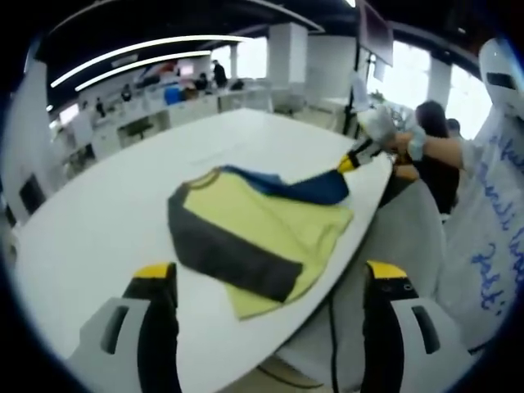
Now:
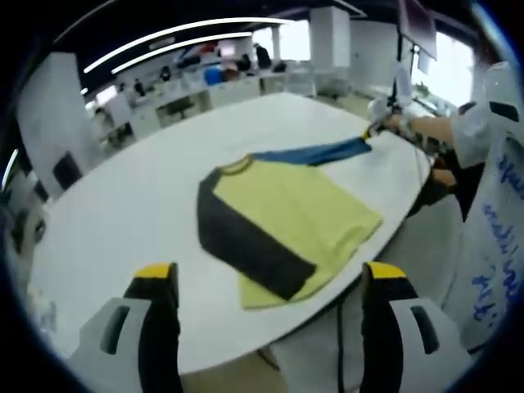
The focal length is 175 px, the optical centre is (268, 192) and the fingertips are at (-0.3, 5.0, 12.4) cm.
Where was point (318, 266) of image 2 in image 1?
[304, 264]
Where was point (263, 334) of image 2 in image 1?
[265, 342]
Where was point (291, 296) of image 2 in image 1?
[285, 298]
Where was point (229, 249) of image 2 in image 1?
[210, 259]
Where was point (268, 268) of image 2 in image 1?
[256, 272]
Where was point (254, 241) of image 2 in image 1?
[234, 250]
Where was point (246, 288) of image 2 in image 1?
[236, 298]
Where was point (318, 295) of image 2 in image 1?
[311, 292]
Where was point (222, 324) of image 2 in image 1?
[219, 339]
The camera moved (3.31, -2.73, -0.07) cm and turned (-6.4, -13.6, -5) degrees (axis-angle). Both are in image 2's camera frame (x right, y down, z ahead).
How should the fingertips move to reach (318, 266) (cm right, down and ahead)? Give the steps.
Same point in image 1: (304, 264)
Lens distortion: too large to triangulate
Depth by eye ≈ 30.0 cm
Right of the camera ≈ 9.4 cm
Down from the camera ≈ 14.1 cm
From the fingertips = (right, down, depth) − fingertips = (9.4, 14.1, 30.0) − (-0.3, 5.0, 12.4) = (9.7, 9.1, 17.6) cm
Would the fingertips close on that exact spot? no
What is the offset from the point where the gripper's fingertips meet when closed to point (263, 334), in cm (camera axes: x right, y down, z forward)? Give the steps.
Same point in image 1: (265, 342)
Lens distortion: too large to triangulate
Depth by eye ≈ 21.8 cm
Right of the camera ≈ -0.9 cm
Down from the camera ≈ 23.6 cm
From the fingertips = (right, down, depth) − fingertips = (-0.9, 23.6, 21.8) − (-0.3, 5.0, 12.4) = (-0.6, 18.6, 9.4) cm
Would the fingertips close on that exact spot? no
